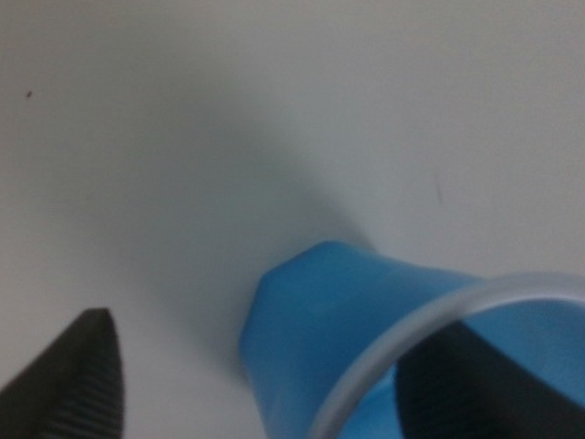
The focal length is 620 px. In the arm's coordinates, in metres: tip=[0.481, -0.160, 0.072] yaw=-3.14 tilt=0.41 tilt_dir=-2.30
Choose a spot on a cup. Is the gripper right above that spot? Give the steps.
Cup: pixel (354, 323)
Where the gripper would land: (220, 295)
Offset right in the picture ≈ 0.021 m
Offset up in the picture ≈ -0.001 m
Picture right, in the arm's axes = (cos(yaw), sin(yaw)) = (cos(-3.14), sin(-3.14)) = (-1.000, -0.002)
Picture up, in the arm's axes = (-sin(yaw), cos(yaw)) = (0.002, -1.000)
Move = offset right × picture right + offset up × picture up = 0.021 × (-1.000, -0.002) + (-0.001) × (0.002, -1.000) = (-0.021, 0.001) m
New position = tip + move = (0.481, -0.160) + (-0.021, 0.001) = (0.460, -0.159) m
Length of the move = √((-0.021)² + 0.001²) = 0.021 m
Lined up (within 0.02 m)? 0.021 ≥ 0.02, so no
